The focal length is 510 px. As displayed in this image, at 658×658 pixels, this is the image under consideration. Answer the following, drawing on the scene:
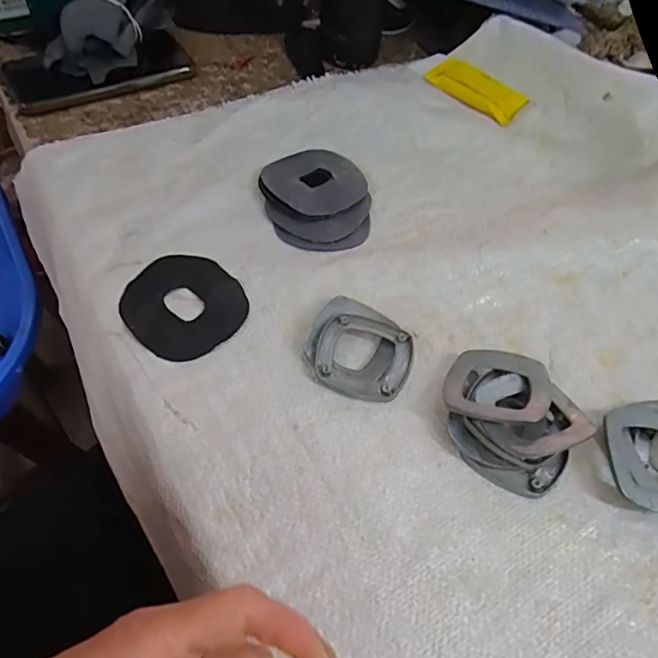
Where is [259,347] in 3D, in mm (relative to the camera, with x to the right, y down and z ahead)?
(-46, 12, 343)

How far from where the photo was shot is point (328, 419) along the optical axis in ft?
1.047

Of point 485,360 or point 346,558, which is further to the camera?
point 485,360

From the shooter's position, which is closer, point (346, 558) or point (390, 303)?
point (346, 558)

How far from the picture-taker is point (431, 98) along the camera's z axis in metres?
0.513

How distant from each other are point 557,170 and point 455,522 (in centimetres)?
34.2

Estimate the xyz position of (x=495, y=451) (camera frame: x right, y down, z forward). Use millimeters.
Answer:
(99, 73, 305)

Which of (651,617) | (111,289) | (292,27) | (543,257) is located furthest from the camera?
(292,27)

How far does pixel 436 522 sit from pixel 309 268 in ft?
0.648

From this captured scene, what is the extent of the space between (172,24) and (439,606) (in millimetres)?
588

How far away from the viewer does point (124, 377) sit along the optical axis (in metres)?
0.324

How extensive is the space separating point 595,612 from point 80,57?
0.582m

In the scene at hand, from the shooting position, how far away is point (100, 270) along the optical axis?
37.2cm

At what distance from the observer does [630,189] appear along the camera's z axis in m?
0.443

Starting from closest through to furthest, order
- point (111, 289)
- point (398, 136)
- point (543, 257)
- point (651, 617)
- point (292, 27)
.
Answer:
point (651, 617)
point (111, 289)
point (543, 257)
point (398, 136)
point (292, 27)

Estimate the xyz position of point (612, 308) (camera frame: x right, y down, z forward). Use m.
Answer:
(0.214, -0.016, 0.386)

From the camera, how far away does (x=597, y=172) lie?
464 mm

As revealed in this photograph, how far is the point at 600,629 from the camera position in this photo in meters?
0.264

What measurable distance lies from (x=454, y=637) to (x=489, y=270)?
0.247 meters

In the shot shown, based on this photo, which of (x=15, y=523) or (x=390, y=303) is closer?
(x=390, y=303)

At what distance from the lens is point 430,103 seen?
0.507m

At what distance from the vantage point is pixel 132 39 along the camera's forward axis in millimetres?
520

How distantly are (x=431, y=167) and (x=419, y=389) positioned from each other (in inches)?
9.01
